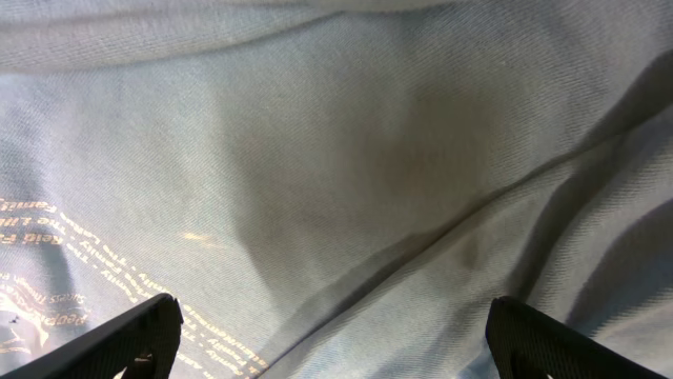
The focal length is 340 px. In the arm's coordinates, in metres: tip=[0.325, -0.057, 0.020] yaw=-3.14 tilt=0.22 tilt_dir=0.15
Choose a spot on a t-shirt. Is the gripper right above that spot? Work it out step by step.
T-shirt: pixel (340, 167)
Going straight down, the gripper lands at: (350, 253)
Offset right in the picture ≈ -0.004 m
Offset up in the picture ≈ 0.032 m
Picture right, in the arm's axes = (cos(yaw), sin(yaw)) = (cos(-3.14), sin(-3.14)) = (-1.000, -0.002)
Picture up, in the arm's axes = (-sin(yaw), cos(yaw)) = (0.002, -1.000)
Move = offset right · picture right + offset up · picture up = -0.004 · (-1.000, -0.002) + 0.032 · (0.002, -1.000) = (0.004, -0.032) m
Target = tip + move = (0.325, -0.057) + (0.004, -0.032) = (0.329, -0.089) m
Distance to move = √(0.004² + (-0.032)²) = 0.032 m
Lined up (within 0.02 m)? 0.032 ≥ 0.02, so no
